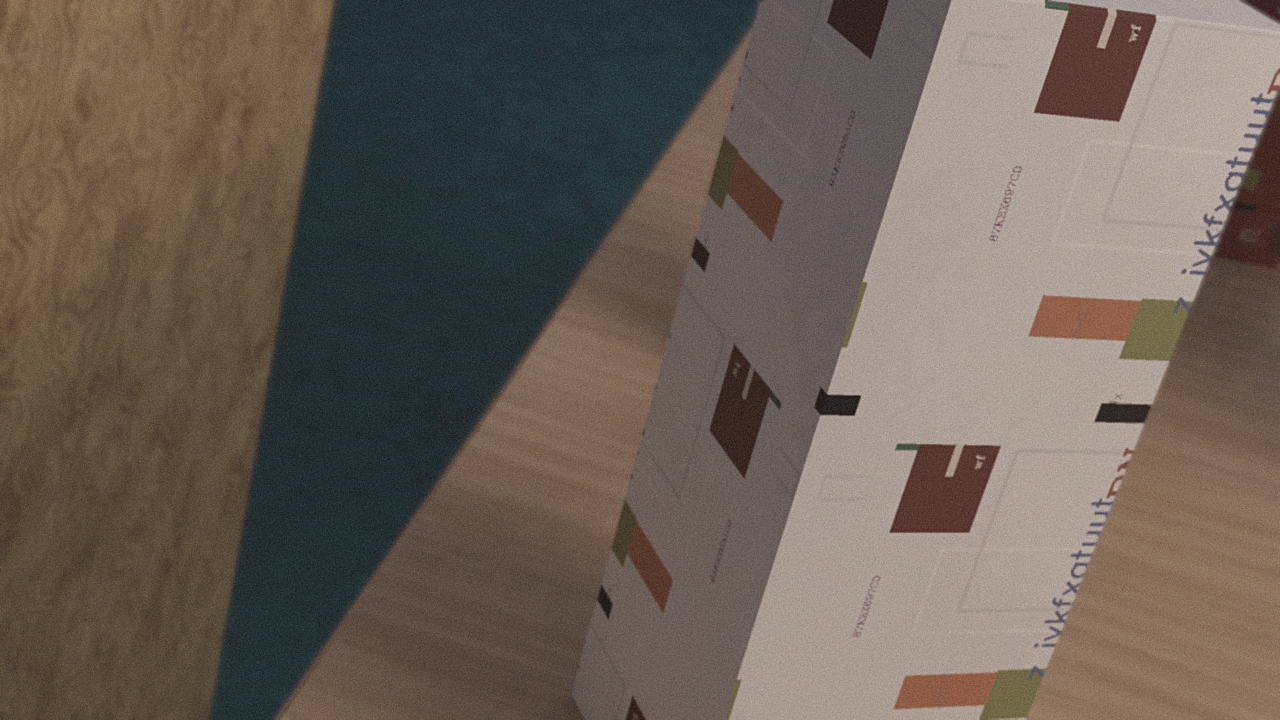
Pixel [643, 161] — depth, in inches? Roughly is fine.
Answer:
Along the camera's viewing axis, pixel [643, 161] is 125 inches out.
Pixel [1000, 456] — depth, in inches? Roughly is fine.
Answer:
Along the camera's viewing axis, pixel [1000, 456] is 15 inches out.
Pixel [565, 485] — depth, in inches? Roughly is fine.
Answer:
Along the camera's viewing axis, pixel [565, 485] is 22 inches out.
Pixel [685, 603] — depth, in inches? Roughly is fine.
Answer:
Along the camera's viewing axis, pixel [685, 603] is 16 inches out.
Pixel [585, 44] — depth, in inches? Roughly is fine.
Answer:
Along the camera's viewing axis, pixel [585, 44] is 143 inches out.
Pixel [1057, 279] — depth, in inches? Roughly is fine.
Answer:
Along the camera's viewing axis, pixel [1057, 279] is 15 inches out.
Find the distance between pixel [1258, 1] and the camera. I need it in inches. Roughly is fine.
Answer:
Measured from the camera, pixel [1258, 1] is 33 inches away.
